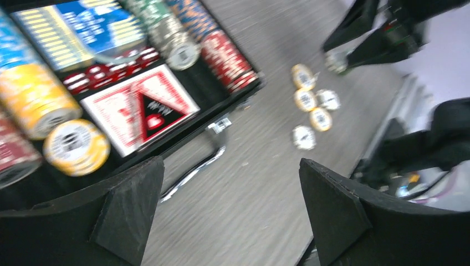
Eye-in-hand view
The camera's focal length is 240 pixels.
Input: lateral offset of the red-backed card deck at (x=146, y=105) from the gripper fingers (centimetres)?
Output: left 8.3 centimetres
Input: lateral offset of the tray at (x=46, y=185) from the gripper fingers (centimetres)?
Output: left 15.0 centimetres
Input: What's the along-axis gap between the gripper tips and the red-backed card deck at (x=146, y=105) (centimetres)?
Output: approx. 8.9 centimetres
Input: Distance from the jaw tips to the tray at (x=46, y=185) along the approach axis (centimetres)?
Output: approx. 1.0 centimetres
